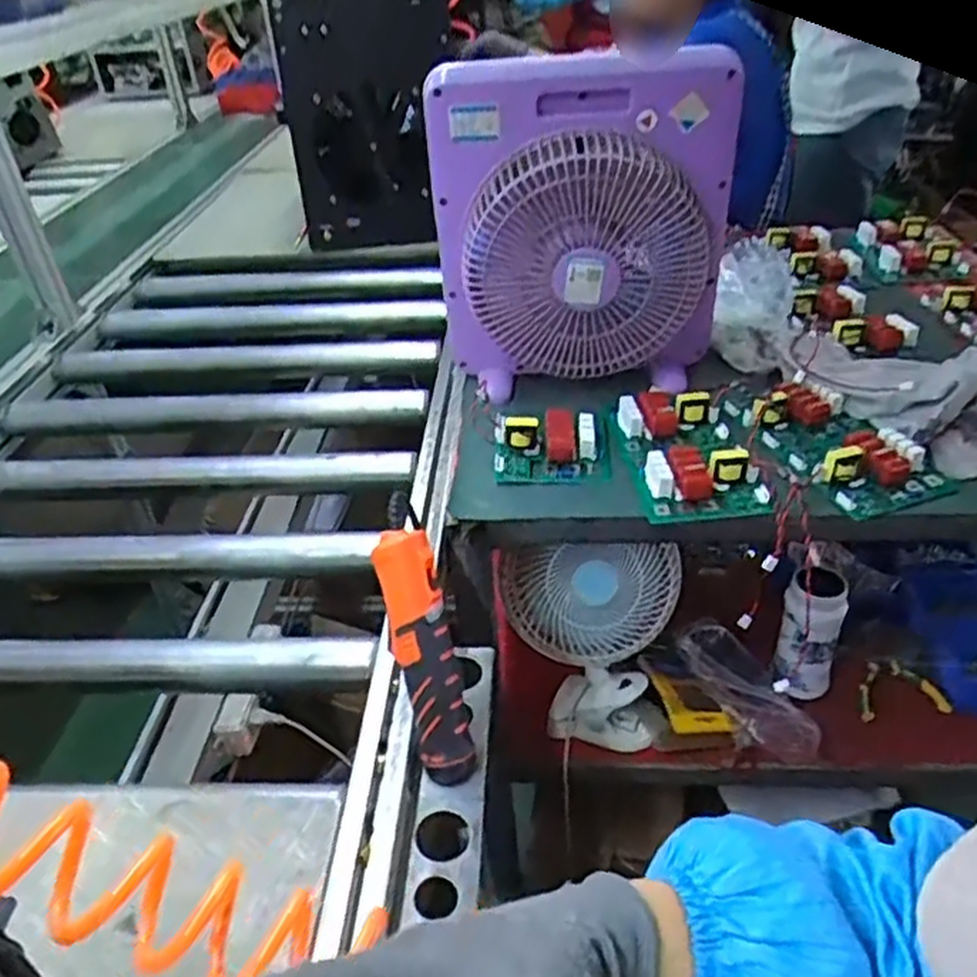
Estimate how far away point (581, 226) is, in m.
0.803
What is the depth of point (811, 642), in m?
1.026
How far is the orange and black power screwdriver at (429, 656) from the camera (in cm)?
62.8
